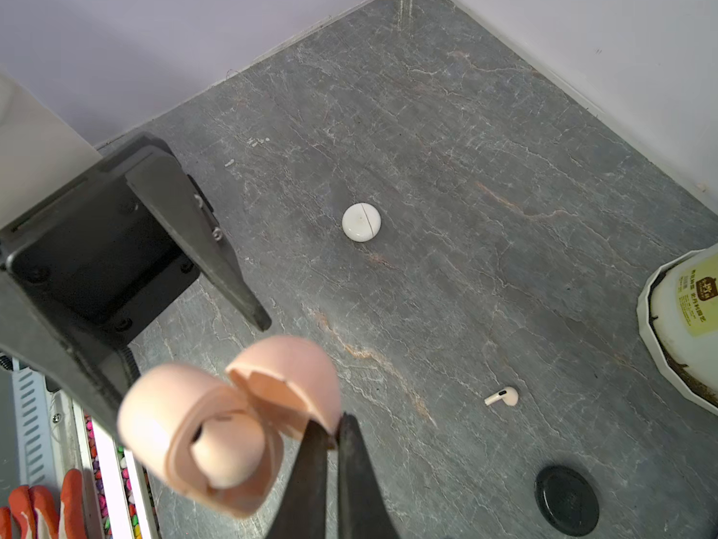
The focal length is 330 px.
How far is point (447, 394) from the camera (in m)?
0.347
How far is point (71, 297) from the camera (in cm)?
14.1
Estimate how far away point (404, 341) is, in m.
0.374
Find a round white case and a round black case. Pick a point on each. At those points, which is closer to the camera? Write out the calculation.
Round white case: at (360, 222), depth: about 41.7 cm
Round black case: at (567, 500), depth: about 28.7 cm
Compare the depths: 28.7 < 41.7
Answer: round black case
